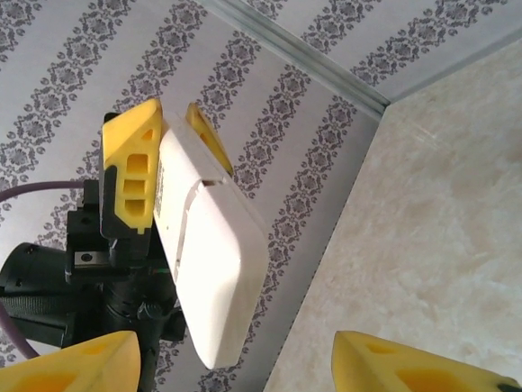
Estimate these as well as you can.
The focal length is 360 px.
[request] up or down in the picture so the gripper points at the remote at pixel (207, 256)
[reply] up
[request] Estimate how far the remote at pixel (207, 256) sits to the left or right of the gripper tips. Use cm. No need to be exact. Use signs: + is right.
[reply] -1
